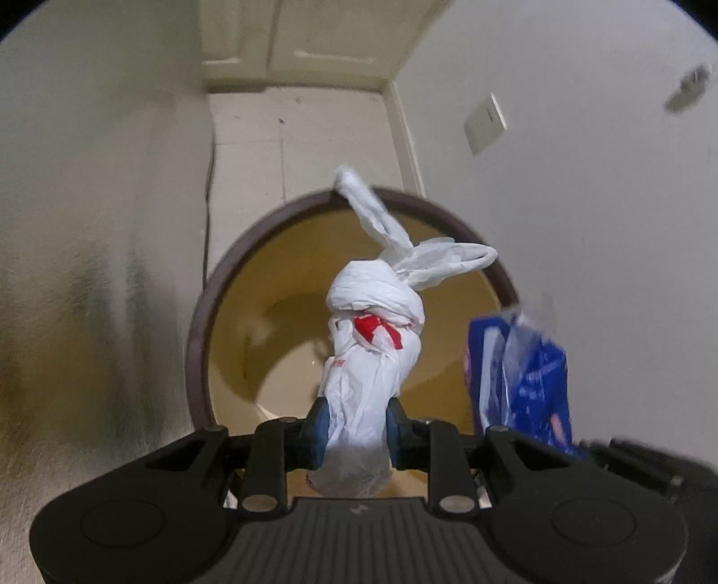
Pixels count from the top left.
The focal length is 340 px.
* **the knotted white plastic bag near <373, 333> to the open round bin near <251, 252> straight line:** 9.5 centimetres.
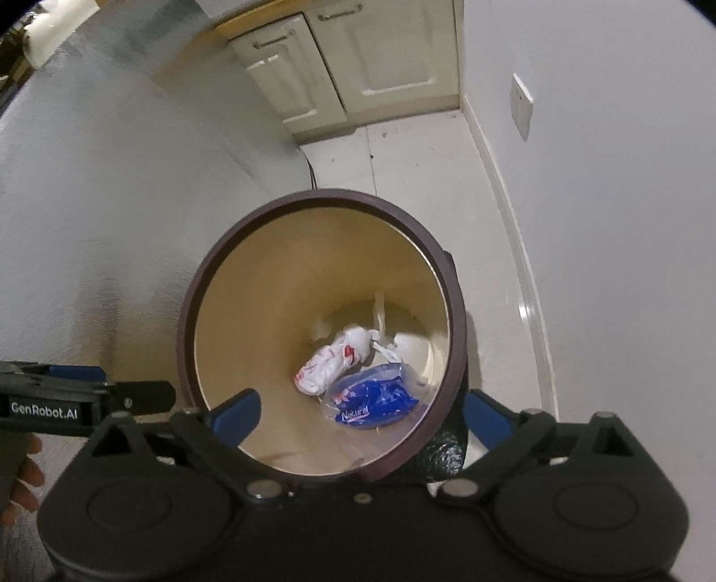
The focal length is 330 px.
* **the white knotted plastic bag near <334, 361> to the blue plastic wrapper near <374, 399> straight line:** 7.7 centimetres.
